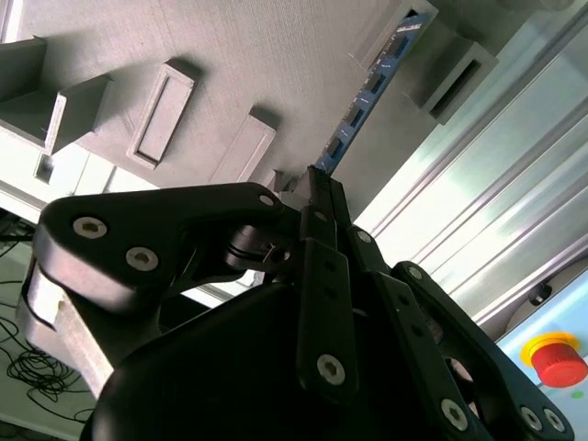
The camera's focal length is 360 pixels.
Operator: Let me know the depth of the ram at (368,92). Roughly is fine.
Robot: 6 in
Operator: Camera-to-spot at pixel (154,280) range? Roughly is fine.
Robot: 3 in
Operator: Is the tray at (231,56) farther from the camera than the spot at pixel (215,193), or is it the other way around?
Robot: the tray at (231,56)
Operator: Guess how far the spot at pixel (522,85) is from the lens. Roughly is fine.
Robot: 8 in
Operator: Not the pixel distance, the real one: how far is the ram at (368,92) from the tray at (231,56)? Roughly is fine.
Robot: 3 in
